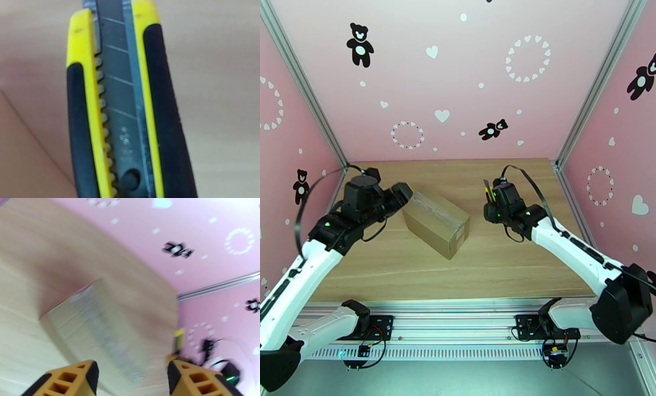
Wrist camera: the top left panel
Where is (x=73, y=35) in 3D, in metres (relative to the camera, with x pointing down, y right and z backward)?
(-0.019, -0.017, -0.072)

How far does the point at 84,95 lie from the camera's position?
67mm

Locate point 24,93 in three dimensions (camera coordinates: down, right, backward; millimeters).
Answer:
(-9, -150, -322)

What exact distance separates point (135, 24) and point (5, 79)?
33.2 cm

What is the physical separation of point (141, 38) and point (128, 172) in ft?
0.123

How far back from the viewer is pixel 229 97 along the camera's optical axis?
0.264 m

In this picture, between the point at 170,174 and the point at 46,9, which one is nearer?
the point at 170,174

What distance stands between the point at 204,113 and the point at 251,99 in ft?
0.191

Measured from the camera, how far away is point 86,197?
0.197 feet

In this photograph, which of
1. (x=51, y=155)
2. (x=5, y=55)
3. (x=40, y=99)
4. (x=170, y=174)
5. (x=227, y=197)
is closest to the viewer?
(x=170, y=174)

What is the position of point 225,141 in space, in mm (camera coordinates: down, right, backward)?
(45, 104, -250)

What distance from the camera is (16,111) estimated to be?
316 mm

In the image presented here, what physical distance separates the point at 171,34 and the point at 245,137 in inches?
6.13

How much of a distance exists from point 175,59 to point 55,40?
0.176m

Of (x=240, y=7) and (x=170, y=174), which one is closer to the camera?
(x=170, y=174)

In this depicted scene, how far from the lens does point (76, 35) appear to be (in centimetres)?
7.1

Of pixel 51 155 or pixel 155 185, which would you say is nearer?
pixel 155 185

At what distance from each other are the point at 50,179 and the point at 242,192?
0.674 feet

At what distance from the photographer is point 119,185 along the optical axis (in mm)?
64

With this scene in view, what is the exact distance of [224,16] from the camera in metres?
0.298

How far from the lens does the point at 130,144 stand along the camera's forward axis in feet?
0.217

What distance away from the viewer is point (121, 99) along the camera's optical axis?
6.9cm

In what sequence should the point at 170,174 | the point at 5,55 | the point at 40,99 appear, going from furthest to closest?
the point at 5,55 → the point at 40,99 → the point at 170,174
